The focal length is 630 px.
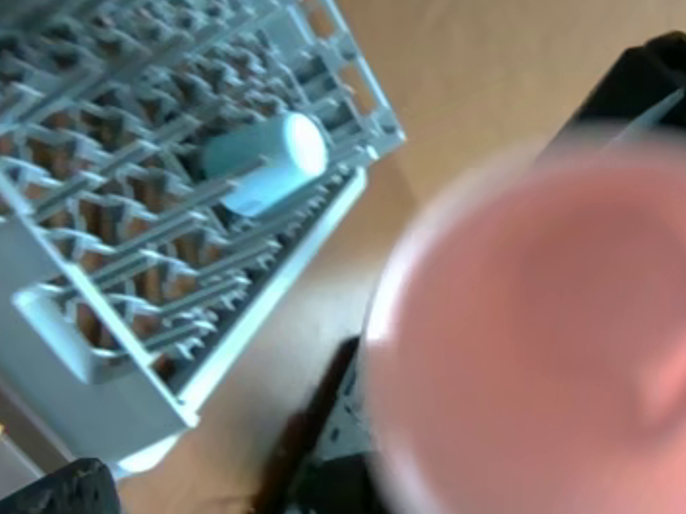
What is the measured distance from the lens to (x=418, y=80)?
0.88 m

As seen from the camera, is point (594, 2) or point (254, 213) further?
point (594, 2)

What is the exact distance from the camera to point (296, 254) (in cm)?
61.5

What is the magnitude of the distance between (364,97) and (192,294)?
374 millimetres

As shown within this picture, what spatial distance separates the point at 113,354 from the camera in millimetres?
359

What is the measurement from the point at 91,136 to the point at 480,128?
1.848ft

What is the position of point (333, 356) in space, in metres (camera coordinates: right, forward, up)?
(-0.008, 0.666, -0.105)

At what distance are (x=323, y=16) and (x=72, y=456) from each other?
1.697ft

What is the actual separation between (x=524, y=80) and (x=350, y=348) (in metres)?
0.44

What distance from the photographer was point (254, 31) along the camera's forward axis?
68.4 cm

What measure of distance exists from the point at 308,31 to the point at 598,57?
377 mm

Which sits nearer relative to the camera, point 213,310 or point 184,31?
point 213,310

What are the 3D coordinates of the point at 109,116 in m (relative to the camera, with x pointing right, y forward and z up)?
(-0.174, 0.498, 0.105)

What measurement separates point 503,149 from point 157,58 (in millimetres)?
521

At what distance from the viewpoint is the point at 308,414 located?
598 millimetres

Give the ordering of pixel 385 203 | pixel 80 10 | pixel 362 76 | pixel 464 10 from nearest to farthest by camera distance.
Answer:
pixel 80 10 → pixel 362 76 → pixel 464 10 → pixel 385 203

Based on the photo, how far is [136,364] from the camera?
347 mm

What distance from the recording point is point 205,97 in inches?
23.32

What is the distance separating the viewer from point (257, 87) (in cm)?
65.2

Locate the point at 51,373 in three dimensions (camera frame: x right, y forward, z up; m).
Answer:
(-0.159, 0.364, -0.065)

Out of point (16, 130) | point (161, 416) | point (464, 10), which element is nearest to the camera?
point (161, 416)

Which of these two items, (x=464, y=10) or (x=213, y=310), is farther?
(x=464, y=10)

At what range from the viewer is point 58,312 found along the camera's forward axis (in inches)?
13.92
